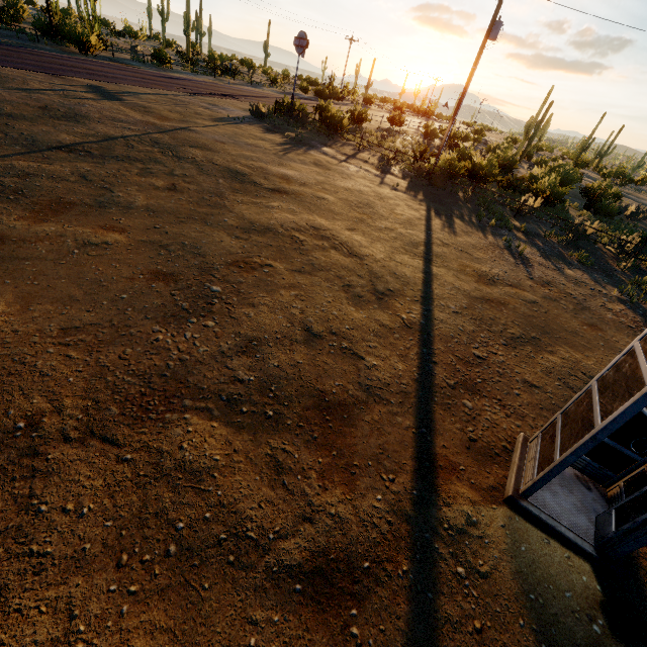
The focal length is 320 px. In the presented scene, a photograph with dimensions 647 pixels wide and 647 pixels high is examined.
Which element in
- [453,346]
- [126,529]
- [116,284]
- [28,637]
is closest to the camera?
[28,637]

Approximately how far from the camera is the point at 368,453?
12.7 ft

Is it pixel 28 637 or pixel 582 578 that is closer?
pixel 28 637

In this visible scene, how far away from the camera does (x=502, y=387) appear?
544 centimetres

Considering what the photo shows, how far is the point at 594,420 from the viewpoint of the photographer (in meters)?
3.16

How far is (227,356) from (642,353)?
181 inches

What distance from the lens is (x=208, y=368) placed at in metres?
4.29

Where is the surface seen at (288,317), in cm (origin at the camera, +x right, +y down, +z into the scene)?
(-59, -9, 552)

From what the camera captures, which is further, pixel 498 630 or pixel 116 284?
pixel 116 284

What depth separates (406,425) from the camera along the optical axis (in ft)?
14.3

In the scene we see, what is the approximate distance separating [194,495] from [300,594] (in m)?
1.26

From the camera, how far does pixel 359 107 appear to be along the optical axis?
2939cm

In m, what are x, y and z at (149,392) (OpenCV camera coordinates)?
(-2.06, 0.82, 3.82)

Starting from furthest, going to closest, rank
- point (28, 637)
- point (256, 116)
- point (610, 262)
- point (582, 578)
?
1. point (256, 116)
2. point (610, 262)
3. point (582, 578)
4. point (28, 637)

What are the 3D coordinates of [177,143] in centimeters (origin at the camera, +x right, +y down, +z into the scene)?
(-530, -654, 1173)

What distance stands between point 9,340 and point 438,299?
7.28m

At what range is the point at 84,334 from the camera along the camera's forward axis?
168 inches

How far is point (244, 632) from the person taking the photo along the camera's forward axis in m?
2.41

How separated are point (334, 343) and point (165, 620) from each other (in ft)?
12.2

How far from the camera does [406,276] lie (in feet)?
25.8

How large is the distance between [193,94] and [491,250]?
2073cm

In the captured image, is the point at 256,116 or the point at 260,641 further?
the point at 256,116

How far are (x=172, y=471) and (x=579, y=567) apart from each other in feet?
14.1
